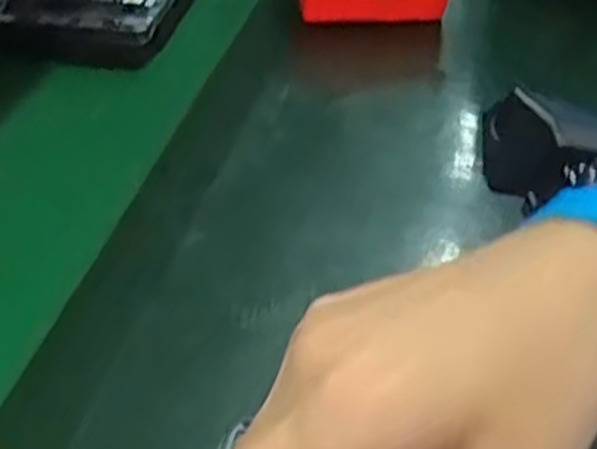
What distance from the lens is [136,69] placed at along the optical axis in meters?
0.666

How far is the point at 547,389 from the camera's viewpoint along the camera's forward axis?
22.5 cm

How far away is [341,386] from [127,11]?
53.7 centimetres

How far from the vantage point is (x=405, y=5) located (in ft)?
2.193

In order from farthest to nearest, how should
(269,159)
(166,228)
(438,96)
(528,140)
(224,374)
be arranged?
(438,96) → (269,159) → (166,228) → (224,374) → (528,140)

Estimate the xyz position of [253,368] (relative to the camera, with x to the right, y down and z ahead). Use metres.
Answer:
(-0.020, 0.066, 0.400)

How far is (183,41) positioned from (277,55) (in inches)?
3.33

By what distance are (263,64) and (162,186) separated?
19.2cm

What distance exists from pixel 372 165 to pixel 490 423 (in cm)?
33.9

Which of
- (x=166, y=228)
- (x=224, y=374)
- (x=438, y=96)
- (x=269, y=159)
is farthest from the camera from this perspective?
(x=438, y=96)

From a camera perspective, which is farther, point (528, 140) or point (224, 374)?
point (224, 374)

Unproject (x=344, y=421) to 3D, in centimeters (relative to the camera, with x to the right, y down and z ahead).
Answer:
(1.1, 4.8, 21.3)

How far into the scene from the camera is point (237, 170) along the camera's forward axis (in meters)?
0.530

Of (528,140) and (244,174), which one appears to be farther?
(244,174)

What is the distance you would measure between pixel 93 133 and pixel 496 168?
38.7 cm

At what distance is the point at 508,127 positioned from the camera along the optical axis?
0.986 ft

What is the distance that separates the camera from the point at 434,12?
0.675 meters

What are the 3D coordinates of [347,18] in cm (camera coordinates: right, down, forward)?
(3.9, -16.0, 67.5)

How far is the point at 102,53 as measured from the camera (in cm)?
67.3

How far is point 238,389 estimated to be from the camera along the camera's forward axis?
1.288 feet

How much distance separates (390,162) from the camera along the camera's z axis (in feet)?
1.797

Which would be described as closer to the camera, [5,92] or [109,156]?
[109,156]

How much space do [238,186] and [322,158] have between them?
0.060 metres
